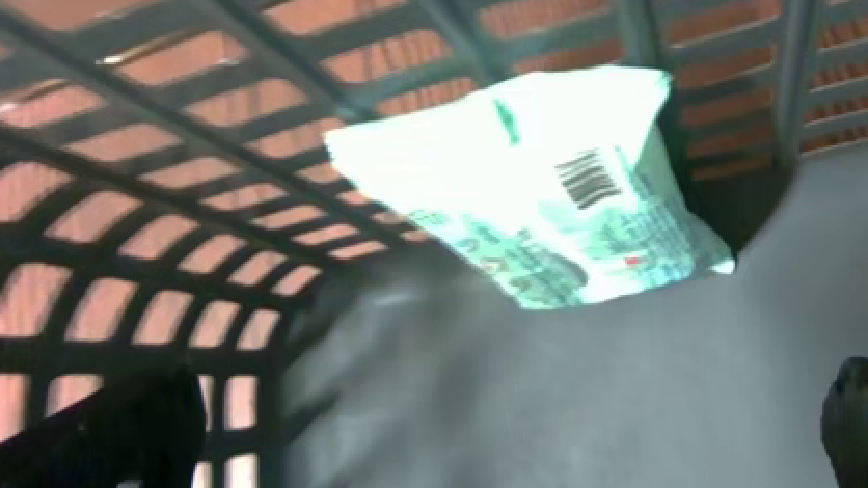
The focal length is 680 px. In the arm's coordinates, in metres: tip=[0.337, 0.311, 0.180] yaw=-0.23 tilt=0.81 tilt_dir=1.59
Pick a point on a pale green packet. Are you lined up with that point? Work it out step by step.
Pale green packet: pixel (526, 169)
Spot straight below the gripper: (619, 386)
Error right in the image ~ -0.009 m
Error up in the image ~ 0.050 m
Image right, in the arm's axes = (cos(yaw), sin(yaw)) = (cos(-0.23), sin(-0.23)) = (0.974, -0.228)
Image up, in the arm's axes = (-sin(yaw), cos(yaw)) = (0.228, 0.974)
Move = error right * image right + error up * image up = -0.009 * (0.974, -0.228) + 0.050 * (0.228, 0.974) = (0.003, 0.051) m
Goal = tip + move = (0.337, 0.311) + (0.003, 0.051) = (0.340, 0.362) m
Length of the move = sqrt(0.003**2 + 0.051**2) = 0.051 m
Lined up (within 0.02 m)? 0.051 >= 0.02, so no
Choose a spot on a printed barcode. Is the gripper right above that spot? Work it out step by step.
Printed barcode: pixel (590, 185)
Spot straight below the gripper: (619, 386)
Error right in the image ~ 0.005 m, after correcting for the viewing angle (in raw pixels, the point is left of the landing spot)
Error up in the image ~ 0.047 m
Image right, in the arm's axes = (cos(yaw), sin(yaw)) = (cos(-0.23), sin(-0.23)) = (0.974, -0.228)
Image up, in the arm's axes = (-sin(yaw), cos(yaw)) = (0.228, 0.974)
Move = error right * image right + error up * image up = 0.005 * (0.974, -0.228) + 0.047 * (0.228, 0.974) = (0.016, 0.045) m
Goal = tip + move = (0.337, 0.311) + (0.016, 0.045) = (0.353, 0.356) m
Length of the move = sqrt(0.016**2 + 0.045**2) = 0.048 m
Lined up (within 0.02 m)? 0.048 >= 0.02, so no
